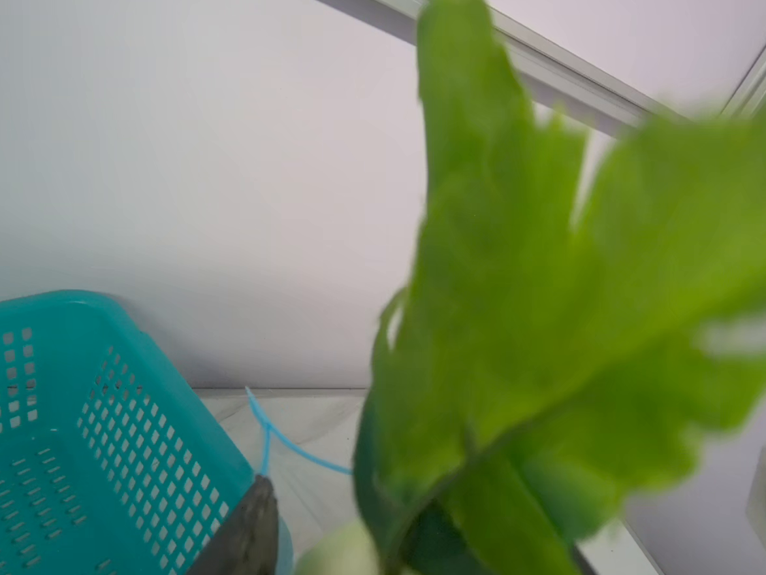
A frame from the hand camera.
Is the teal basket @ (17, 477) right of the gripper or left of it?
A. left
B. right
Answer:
A. left
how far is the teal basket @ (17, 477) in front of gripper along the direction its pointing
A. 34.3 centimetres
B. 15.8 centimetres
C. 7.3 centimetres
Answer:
B. 15.8 centimetres
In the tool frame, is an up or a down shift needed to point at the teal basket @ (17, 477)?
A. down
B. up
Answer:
A. down
